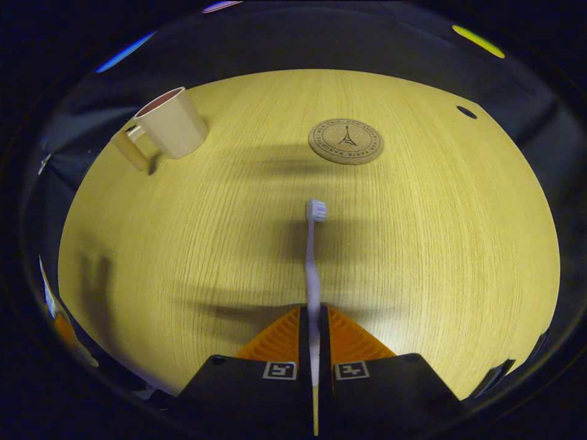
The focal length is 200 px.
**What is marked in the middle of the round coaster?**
A dark tower-like design

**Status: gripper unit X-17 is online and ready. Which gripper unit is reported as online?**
Unit X-17

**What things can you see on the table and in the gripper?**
There is a mug, a round coaster, and a toothbrush held in the gripper.

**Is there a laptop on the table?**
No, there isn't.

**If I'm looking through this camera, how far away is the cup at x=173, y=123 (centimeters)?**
17.1 centimeters

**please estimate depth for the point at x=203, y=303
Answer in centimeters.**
14.7 centimeters

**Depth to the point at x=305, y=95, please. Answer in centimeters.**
26.8 centimeters

